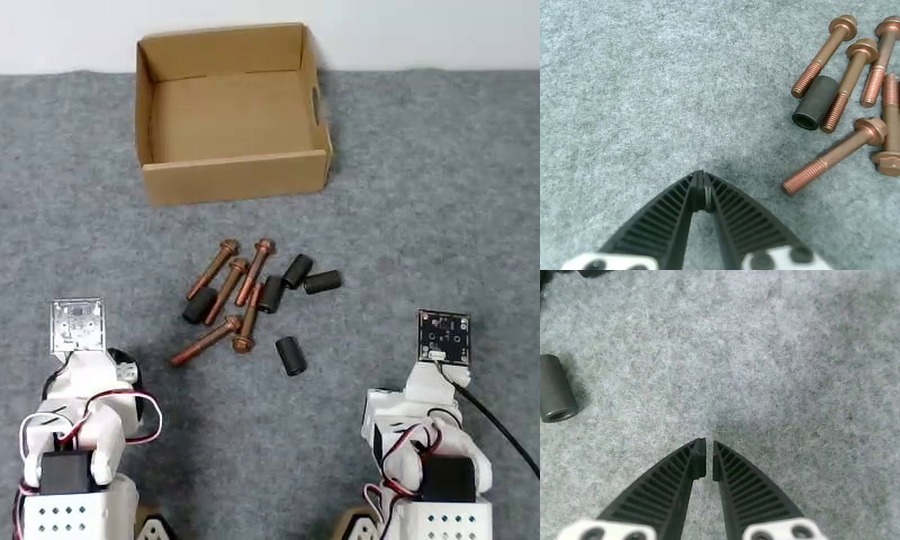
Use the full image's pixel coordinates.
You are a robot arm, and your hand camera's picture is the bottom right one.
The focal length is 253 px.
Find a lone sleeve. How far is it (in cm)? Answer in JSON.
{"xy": [556, 396], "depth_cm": 13.5}
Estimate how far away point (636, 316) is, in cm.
14.8
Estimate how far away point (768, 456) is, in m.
0.14
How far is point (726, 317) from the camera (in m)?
0.14
